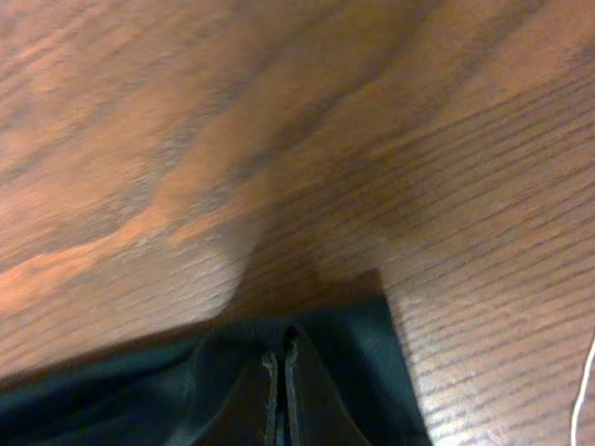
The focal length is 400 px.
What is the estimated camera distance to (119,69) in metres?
0.141

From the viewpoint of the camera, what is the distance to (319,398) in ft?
0.215

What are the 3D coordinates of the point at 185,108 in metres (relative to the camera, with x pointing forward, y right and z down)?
(0.138, -0.039, -0.040)

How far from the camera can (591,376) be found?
0.127 meters

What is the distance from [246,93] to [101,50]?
57 mm

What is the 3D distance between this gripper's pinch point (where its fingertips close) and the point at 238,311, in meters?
0.049

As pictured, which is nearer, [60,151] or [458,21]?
[458,21]

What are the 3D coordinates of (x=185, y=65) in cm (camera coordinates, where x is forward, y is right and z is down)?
(13.7, -3.9, -5.5)

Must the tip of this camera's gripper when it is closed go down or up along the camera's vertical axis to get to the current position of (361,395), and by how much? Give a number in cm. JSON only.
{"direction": "down", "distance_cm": 2.4}

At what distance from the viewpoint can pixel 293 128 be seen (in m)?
0.134

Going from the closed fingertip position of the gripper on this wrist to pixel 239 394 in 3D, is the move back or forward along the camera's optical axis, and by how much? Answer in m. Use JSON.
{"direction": "back", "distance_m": 0.029}

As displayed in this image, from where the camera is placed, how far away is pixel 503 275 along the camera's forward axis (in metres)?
0.128

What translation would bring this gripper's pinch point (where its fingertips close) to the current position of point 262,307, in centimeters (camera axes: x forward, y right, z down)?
(4.5, -0.8, -0.5)

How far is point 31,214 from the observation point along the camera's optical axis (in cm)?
15.0

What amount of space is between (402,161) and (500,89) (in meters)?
0.036

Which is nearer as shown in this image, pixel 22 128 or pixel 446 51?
pixel 446 51

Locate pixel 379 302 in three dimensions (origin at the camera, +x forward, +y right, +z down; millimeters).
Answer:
(134, 27, 26)

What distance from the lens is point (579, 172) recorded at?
0.123 m

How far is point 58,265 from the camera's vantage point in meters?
0.150

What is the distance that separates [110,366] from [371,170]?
4.73 inches

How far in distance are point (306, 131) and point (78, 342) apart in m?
0.117

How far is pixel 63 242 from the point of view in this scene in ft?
0.488

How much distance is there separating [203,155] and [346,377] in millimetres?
90
